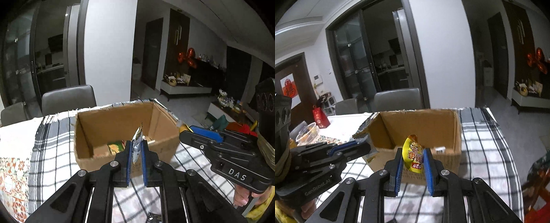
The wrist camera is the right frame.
Prompt: Distance of the open cardboard box near (x=456, y=156) from the lens? A rough figure will do.
Response: The open cardboard box near (x=456, y=156) sits about 159 millimeters away.

Prompt: Distance of the red bag near (x=320, y=118) from the lens? A rough figure will do.
Response: The red bag near (x=320, y=118) sits about 702 millimeters away.

Prompt: Distance of the surface at (x=422, y=136) from the lens? A rough figure will do.
Response: The surface at (x=422, y=136) sits about 349 millimeters away.

Prompt: Distance of the yellow snack packet near (x=414, y=156) from the lens? A rough figure will do.
Response: The yellow snack packet near (x=414, y=156) sits about 108 millimeters away.

Prompt: Distance of the surface at (x=328, y=99) from the lens? A rough figure will do.
Response: The surface at (x=328, y=99) sits about 1768 millimeters away.

Prompt: Distance of the surface at (x=396, y=126) from the lens? A rough figure will do.
Response: The surface at (x=396, y=126) sits about 357 millimeters away.

Prompt: How far is the surface at (x=326, y=70) from where the picture was taken? A rough figure will do.
Response: Estimated at 1613 millimeters.

